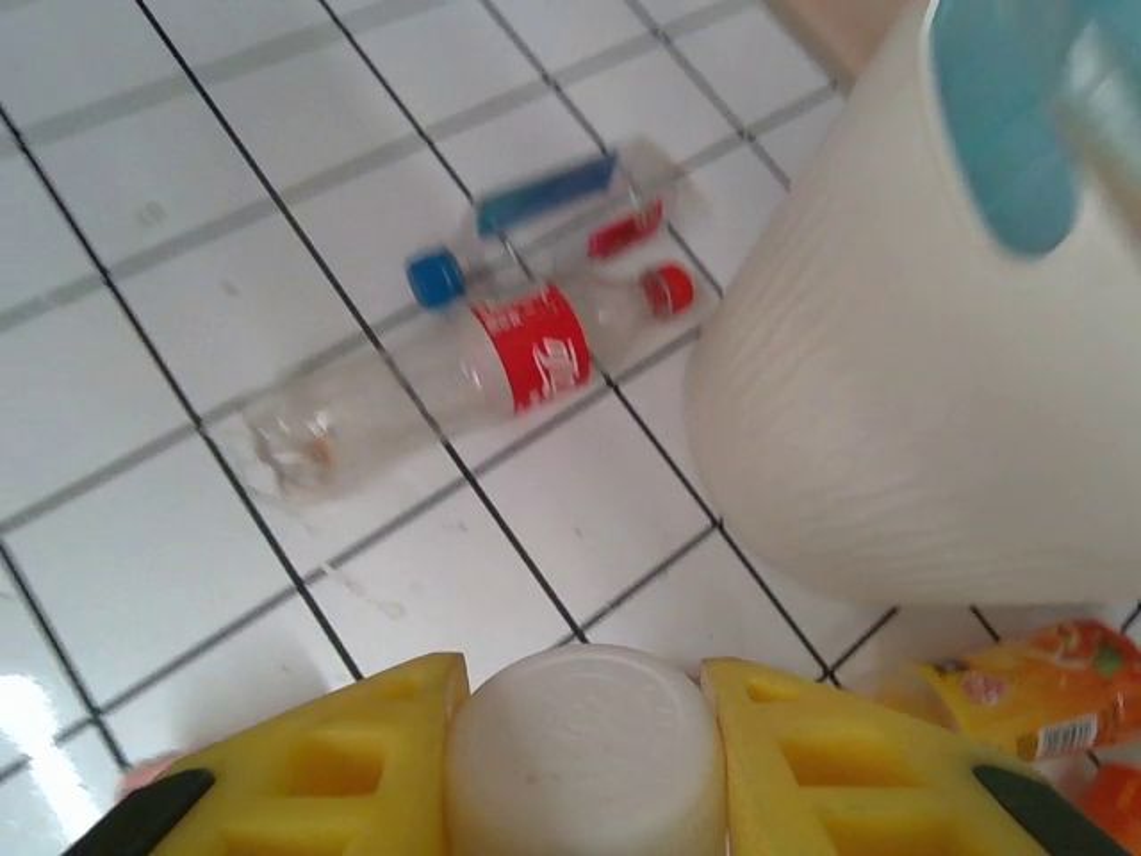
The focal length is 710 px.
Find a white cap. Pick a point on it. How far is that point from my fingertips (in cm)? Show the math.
Where the fingertips would meet: at (585, 695), depth ≈ 9.3 cm
White cap: at (583, 753), depth ≈ 7.6 cm
Forward = object depth - fingertip depth = 7.6 - 9.3 = -1.7 cm
Right of the fingertips ≈ -0.1 cm
Down from the fingertips ≈ 0.0 cm
Straight-line distance = √(forward² + right² + down²) = √((-1.7)² + (-0.1)² + 0.0²) = 1.7 cm
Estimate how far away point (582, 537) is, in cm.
38.0
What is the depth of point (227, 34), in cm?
43.8
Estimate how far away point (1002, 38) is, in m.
0.157
